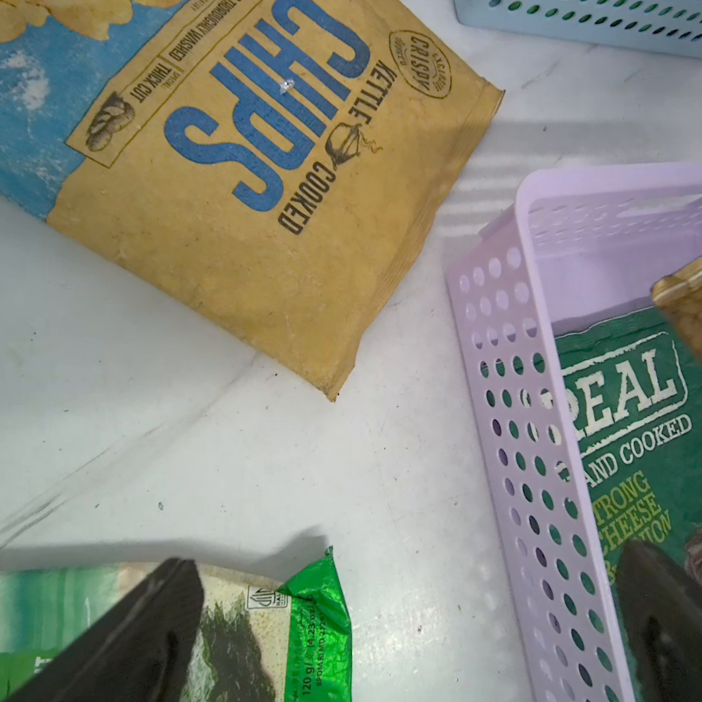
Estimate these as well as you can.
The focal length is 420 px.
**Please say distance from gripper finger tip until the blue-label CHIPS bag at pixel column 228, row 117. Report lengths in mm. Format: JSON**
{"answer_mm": 186}

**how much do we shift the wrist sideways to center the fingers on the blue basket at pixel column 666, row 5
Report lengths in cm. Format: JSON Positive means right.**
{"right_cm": 18.8}

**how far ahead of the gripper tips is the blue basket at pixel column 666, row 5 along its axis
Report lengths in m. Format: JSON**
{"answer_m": 0.281}

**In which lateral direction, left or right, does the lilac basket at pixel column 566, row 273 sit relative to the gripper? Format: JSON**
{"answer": "right"}

